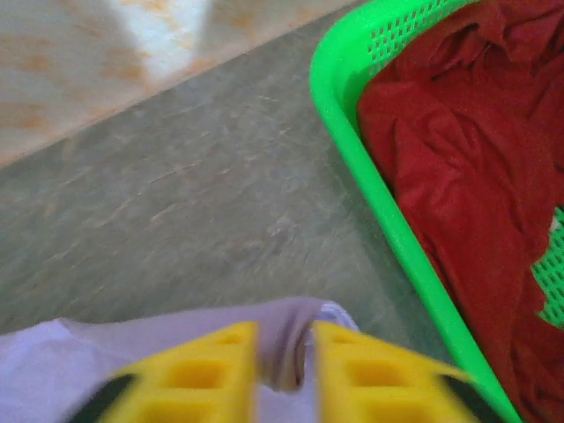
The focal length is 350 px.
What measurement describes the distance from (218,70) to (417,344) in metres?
0.36

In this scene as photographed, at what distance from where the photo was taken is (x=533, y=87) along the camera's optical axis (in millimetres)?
296

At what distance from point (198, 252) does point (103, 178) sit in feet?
0.50

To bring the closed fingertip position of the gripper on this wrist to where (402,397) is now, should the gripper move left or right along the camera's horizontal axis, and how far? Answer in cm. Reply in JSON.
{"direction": "right", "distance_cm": 1.9}

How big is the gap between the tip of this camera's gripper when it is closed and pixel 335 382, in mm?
33

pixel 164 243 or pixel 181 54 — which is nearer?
pixel 164 243

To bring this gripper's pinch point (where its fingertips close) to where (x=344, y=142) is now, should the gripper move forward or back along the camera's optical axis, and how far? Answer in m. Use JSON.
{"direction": "forward", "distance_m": 0.160}

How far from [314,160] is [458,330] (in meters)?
0.20

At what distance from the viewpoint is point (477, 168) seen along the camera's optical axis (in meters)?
0.27

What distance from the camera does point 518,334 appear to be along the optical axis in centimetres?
25.8

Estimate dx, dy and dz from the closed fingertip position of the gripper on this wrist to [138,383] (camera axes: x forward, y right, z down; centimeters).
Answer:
(-3.3, -2.6, -0.4)

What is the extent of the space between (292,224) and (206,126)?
152mm

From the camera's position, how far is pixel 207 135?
38.6 cm

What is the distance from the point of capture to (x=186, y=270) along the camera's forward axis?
1.149 feet

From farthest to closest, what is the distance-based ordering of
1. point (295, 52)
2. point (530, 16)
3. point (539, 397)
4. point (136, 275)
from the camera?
point (295, 52), point (136, 275), point (530, 16), point (539, 397)

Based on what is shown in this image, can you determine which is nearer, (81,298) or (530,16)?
(530,16)

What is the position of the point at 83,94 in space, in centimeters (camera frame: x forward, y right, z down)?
(40.3, -23.9, -13.4)

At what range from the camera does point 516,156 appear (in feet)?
0.88

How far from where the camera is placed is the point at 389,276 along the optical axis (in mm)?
312

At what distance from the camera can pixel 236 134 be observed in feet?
1.24

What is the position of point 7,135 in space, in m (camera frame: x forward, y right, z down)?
(0.416, -0.339, -0.089)

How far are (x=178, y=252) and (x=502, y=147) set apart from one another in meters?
0.31

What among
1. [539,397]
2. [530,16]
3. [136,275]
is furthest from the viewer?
[136,275]

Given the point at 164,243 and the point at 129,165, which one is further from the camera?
the point at 129,165

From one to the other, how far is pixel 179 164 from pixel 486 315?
12.66 inches

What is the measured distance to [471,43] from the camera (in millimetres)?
287

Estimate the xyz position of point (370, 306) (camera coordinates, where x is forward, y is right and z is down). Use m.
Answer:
(0.308, 0.076, 0.088)
